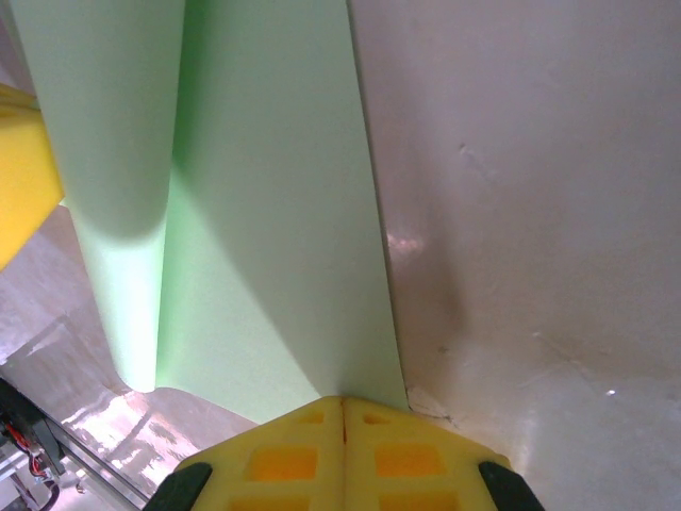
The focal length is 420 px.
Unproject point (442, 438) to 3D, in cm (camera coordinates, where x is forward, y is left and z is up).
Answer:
(7.1, -1.7, -3.0)

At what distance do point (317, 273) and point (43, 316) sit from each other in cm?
19.1

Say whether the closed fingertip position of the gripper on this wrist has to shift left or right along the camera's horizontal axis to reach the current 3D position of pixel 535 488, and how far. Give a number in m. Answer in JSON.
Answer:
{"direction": "right", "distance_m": 0.033}

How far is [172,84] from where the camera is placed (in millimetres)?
70

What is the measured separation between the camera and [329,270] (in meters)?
0.076

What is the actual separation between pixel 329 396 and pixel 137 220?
5.3cm

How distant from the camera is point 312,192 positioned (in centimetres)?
7.0

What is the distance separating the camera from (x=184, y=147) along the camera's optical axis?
0.083 m

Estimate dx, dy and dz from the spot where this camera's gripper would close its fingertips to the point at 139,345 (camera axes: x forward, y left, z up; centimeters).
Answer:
(1.9, 5.5, 1.2)

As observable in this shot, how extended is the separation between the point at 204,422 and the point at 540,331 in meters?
0.121

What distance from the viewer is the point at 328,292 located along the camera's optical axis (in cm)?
7.9

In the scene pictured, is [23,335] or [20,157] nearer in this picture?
[20,157]

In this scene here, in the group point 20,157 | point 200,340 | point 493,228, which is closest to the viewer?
point 493,228

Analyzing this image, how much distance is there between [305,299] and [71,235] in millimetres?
102

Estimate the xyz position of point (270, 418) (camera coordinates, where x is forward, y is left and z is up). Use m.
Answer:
(0.113, 0.019, -0.043)

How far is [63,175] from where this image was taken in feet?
0.259

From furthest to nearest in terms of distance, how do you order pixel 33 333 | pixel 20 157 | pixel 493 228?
pixel 33 333, pixel 20 157, pixel 493 228

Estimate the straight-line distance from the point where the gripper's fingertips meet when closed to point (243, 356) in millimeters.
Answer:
31

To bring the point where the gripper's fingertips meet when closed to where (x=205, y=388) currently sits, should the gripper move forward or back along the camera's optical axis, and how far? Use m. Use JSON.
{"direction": "forward", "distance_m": 0.035}

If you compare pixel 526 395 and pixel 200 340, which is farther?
pixel 200 340

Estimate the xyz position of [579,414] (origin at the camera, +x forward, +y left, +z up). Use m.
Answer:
(0.060, -0.035, -0.022)

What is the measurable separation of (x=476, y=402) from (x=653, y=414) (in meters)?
0.025

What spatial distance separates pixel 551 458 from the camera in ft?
0.218

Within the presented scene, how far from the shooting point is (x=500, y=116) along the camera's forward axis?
0.163 feet

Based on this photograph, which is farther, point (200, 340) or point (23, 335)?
point (23, 335)

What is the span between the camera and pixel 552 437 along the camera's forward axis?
65mm

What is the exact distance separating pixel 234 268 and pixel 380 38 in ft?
0.186
